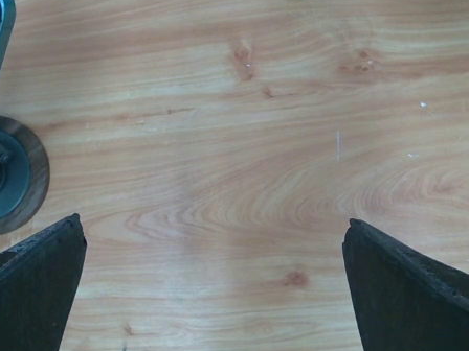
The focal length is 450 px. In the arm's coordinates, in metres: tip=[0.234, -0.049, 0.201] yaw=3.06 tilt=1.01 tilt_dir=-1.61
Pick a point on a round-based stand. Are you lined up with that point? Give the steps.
Round-based stand: at (7, 188)
Where the gripper would land if lowered straight down: (232, 227)
Gap right in the image ≈ -0.169 m
Gap up in the image ≈ 0.027 m
Image right, in the arm's axes = (cos(yaw), sin(yaw)) = (cos(3.06), sin(3.06)) = (-0.997, 0.082)
Image up, in the arm's axes = (-sin(yaw), cos(yaw)) = (-0.082, -0.997)
Move = gap right * image right + gap up * image up = -0.169 * (-0.997, 0.082) + 0.027 * (-0.082, -0.997) = (0.166, -0.041) m
New position = tip + move = (0.234, -0.049) + (0.166, -0.041) = (0.400, -0.090) m
Distance to move = sqrt(0.166^2 + (-0.041)^2) = 0.171 m
Lined up (within 0.02 m)? 0.171 >= 0.02, so no
